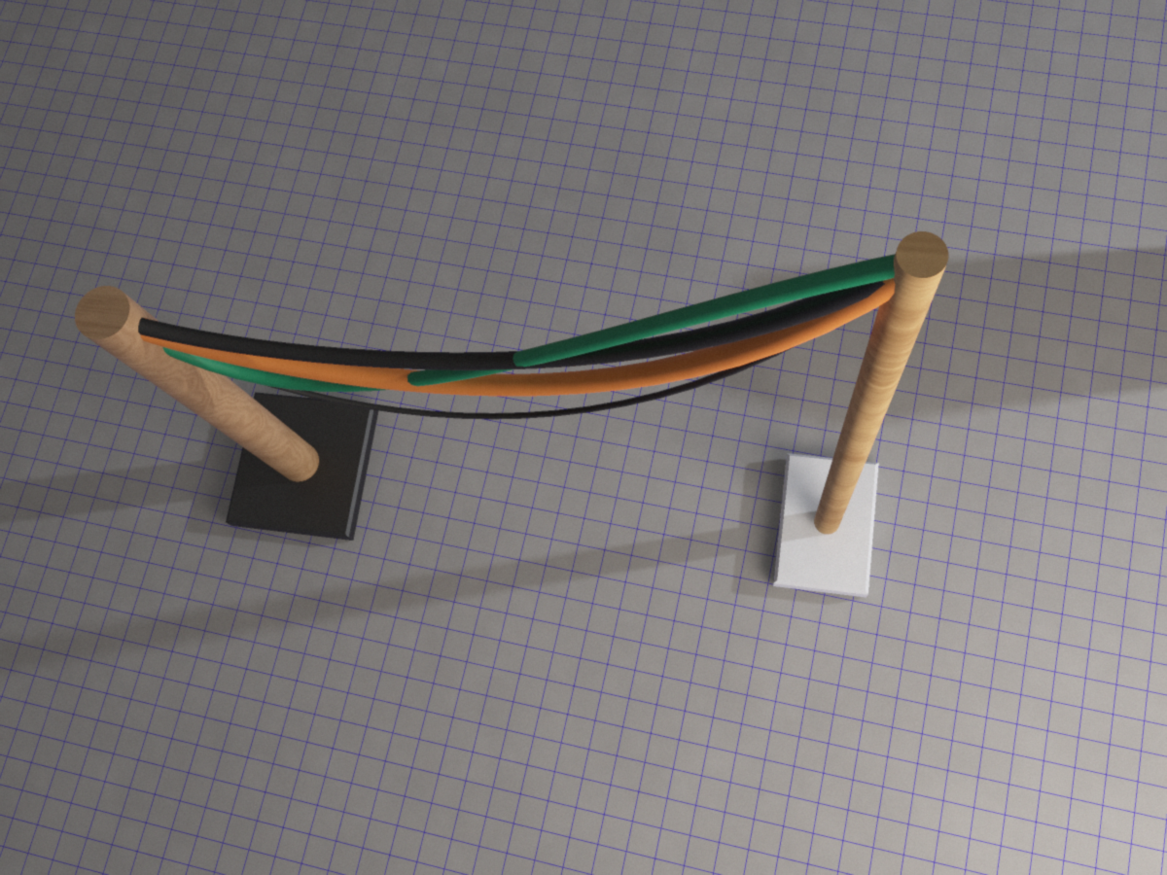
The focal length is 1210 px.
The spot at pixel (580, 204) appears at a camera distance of 88 centimetres.
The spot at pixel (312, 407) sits 85 centimetres from the camera.
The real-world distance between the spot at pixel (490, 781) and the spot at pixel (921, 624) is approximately 29 centimetres.
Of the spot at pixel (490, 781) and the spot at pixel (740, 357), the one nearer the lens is the spot at pixel (740, 357).
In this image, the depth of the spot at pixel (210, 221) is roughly 92 centimetres.
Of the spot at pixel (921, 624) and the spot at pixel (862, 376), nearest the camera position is the spot at pixel (862, 376).
